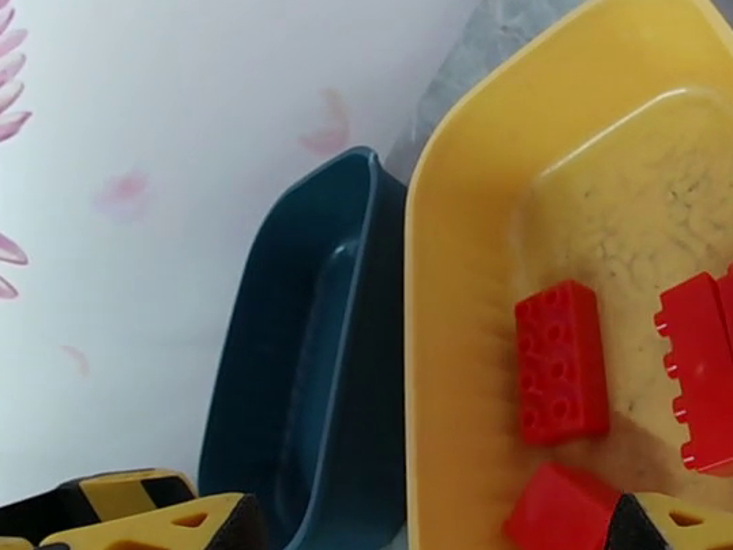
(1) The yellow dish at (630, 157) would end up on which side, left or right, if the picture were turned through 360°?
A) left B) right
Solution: B
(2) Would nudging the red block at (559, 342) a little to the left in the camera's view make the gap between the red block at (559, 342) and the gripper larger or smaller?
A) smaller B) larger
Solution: A
